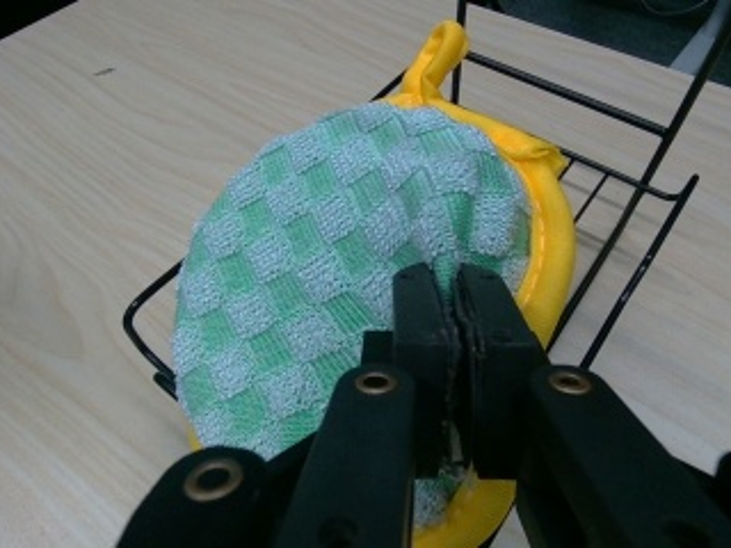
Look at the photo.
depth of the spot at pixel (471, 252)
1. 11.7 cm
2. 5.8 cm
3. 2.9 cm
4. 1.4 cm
1
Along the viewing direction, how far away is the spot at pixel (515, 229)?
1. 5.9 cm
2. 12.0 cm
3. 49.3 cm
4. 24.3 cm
2
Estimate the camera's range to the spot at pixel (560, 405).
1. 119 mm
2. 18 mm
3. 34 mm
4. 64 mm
4
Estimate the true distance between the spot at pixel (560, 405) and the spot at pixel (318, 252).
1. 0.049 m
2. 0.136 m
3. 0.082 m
3
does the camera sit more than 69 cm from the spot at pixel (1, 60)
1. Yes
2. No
2
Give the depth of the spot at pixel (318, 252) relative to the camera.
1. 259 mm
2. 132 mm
2
